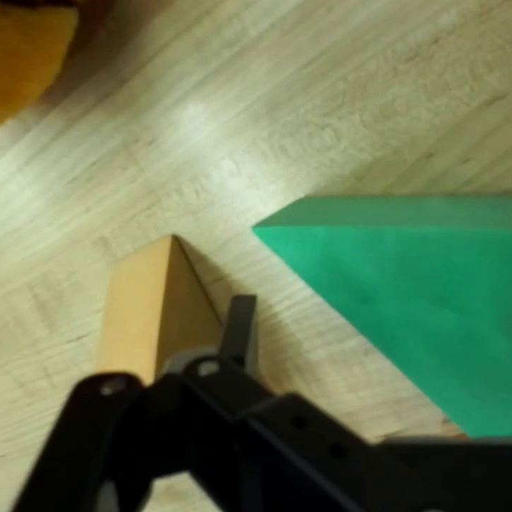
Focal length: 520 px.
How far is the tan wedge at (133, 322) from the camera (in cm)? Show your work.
Actual size ≈ 4.4 cm
Edge pixels: (97, 344), (201, 283)
Size in the image = √((201 − 97)² + (344 − 283)²) = 121 px
Distance from the camera = focal length × actual size ÷ size in the image = 520 × 4.4 ÷ 121 = 18.9 cm
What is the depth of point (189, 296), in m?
0.20
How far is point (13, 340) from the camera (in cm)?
26.9
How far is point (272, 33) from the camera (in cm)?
16.6
